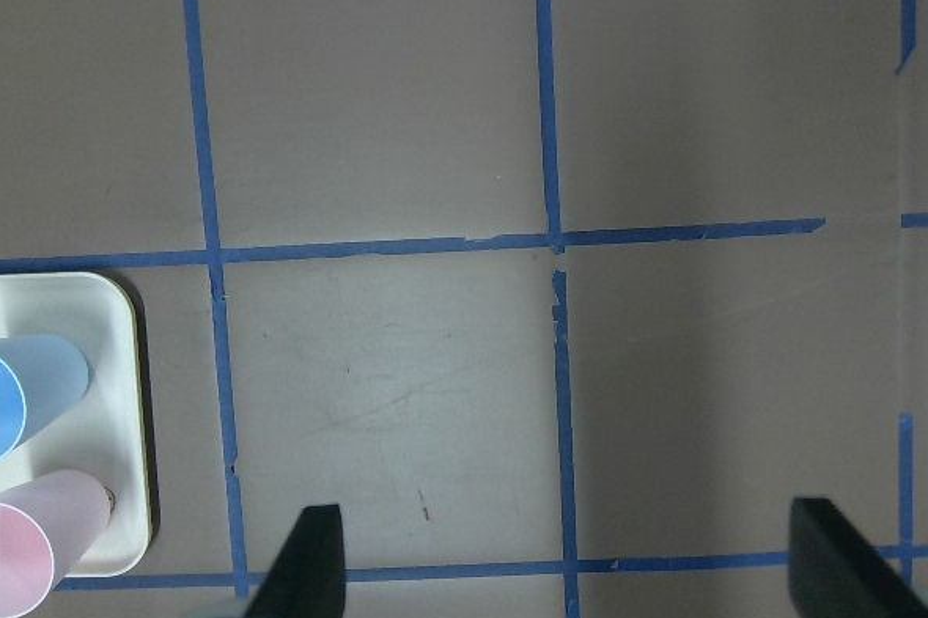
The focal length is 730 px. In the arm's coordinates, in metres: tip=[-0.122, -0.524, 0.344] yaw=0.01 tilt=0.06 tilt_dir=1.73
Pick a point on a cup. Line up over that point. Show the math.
Cup: at (55, 515)
Where the gripper would land: (533, 309)
Offset right in the image ≈ -0.307 m
Offset up in the image ≈ -0.117 m
Image right, in the arm's axes = (cos(yaw), sin(yaw)) = (cos(0.01), sin(0.01)) = (1.000, 0.010)
Image up, in the arm's axes = (-sin(yaw), cos(yaw)) = (-0.010, 1.000)
Move = offset right * image right + offset up * image up = -0.307 * (1.000, 0.010) + (-0.117) * (-0.010, 1.000) = (-0.306, -0.120) m
Goal = tip + move = (-0.122, -0.524) + (-0.306, -0.120) = (-0.428, -0.644) m
Length of the move = sqrt((-0.306)^2 + (-0.120)^2) = 0.329 m
Lined up before moving (within 0.02 m)? 0.329 >= 0.02, so no
